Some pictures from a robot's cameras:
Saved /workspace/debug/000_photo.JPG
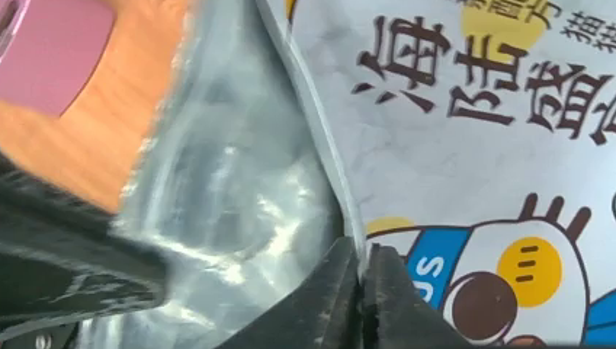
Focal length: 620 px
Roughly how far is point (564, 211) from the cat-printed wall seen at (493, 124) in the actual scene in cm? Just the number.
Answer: 3.9
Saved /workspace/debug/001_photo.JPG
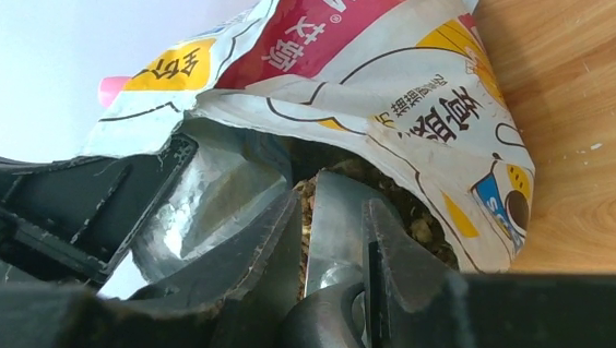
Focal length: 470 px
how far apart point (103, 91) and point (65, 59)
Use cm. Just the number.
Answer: 23.8
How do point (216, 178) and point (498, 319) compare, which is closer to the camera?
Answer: point (498, 319)
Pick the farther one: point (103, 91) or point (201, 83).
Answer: point (103, 91)
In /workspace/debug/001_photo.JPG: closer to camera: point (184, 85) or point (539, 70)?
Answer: point (184, 85)
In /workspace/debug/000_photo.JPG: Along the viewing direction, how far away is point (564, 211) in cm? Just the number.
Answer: 18.6
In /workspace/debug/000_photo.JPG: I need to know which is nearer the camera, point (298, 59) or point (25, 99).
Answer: point (298, 59)
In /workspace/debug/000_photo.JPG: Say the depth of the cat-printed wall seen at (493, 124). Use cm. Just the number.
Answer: 17.4
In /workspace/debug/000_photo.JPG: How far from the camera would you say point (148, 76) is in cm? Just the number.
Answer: 46.4
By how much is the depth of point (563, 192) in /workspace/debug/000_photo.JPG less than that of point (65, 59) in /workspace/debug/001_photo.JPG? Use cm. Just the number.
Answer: 57.3
